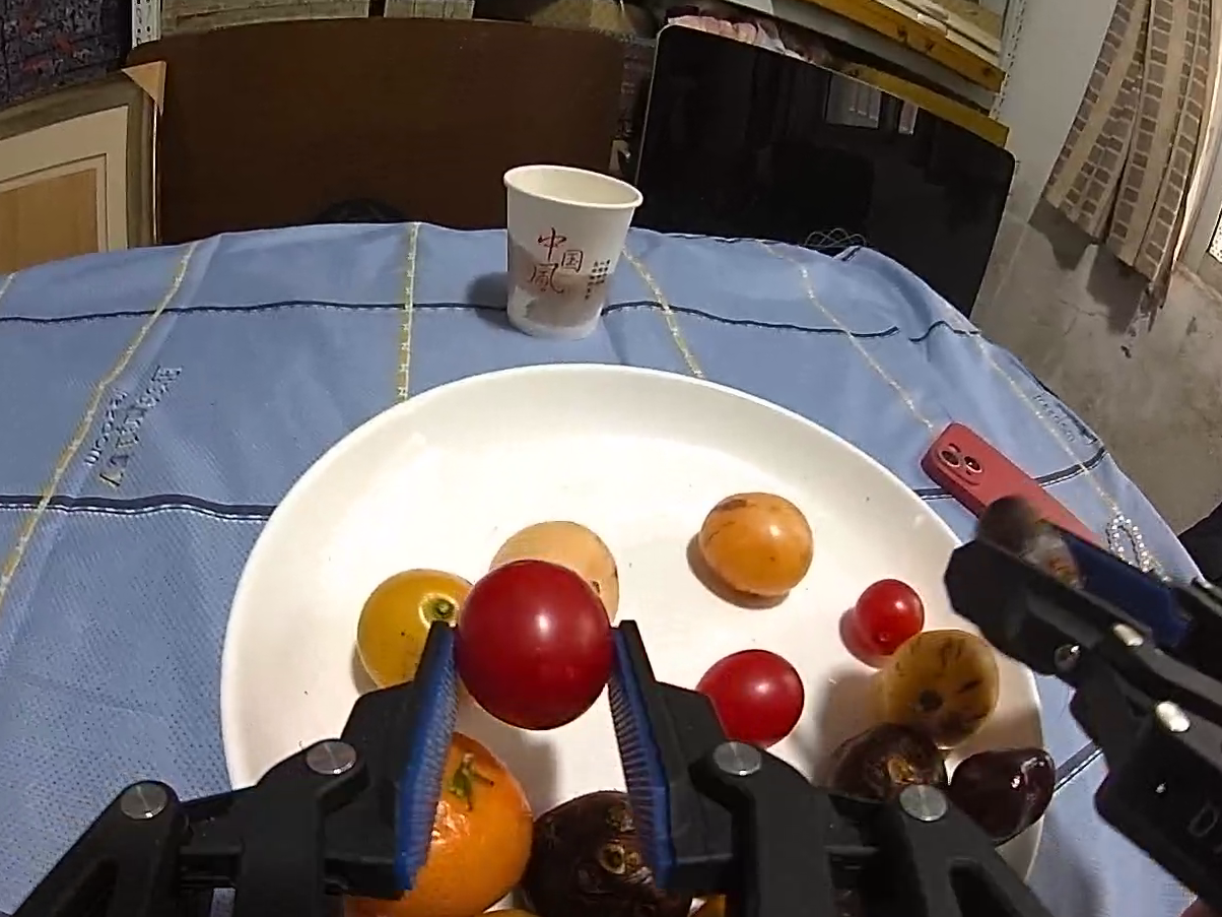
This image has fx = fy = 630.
the red tomato at x=536, y=644 measured width - 29 mm
farther from viewpoint the blue checked tablecloth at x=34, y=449 vs the red tomato at x=536, y=644 - the blue checked tablecloth
farther of the white plate and the mandarin - the white plate
the yellow tomato at x=404, y=627 distance from viewpoint - 147 mm
